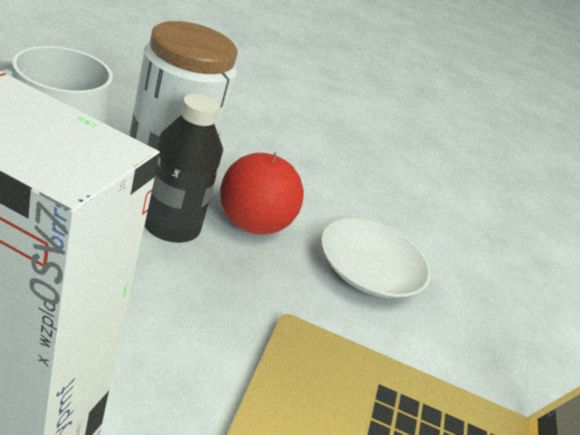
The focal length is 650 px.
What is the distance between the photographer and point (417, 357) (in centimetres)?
57.6

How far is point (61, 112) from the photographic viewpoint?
29.7cm

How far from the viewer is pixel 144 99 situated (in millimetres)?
600

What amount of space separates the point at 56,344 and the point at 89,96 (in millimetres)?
313

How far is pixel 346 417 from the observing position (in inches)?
19.06

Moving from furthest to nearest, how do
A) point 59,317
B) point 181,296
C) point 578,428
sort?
1. point 181,296
2. point 578,428
3. point 59,317

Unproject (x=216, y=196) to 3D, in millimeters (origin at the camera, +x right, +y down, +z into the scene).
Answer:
(-77, -22, 678)

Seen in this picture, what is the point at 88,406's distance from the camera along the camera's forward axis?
372mm

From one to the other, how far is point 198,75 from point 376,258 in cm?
25.6

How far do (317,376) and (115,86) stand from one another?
47.0 cm

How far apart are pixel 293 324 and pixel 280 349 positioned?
0.108ft

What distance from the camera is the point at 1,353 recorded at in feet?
1.01

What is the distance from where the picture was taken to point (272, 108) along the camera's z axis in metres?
0.88

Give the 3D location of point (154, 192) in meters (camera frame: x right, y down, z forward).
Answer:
(-0.121, -0.022, 0.580)

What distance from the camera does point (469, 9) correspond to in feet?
5.36

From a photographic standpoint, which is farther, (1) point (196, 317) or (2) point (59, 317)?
(1) point (196, 317)

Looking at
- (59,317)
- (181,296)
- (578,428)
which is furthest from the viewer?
(181,296)

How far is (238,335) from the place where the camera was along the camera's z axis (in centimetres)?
53.4

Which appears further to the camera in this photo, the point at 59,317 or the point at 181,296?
the point at 181,296

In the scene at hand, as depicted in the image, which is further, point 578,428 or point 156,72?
point 156,72

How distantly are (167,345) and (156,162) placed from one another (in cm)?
24.3

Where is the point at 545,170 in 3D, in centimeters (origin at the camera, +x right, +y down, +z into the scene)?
(38.5, -7.0, 98.1)

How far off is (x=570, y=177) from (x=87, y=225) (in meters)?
0.89
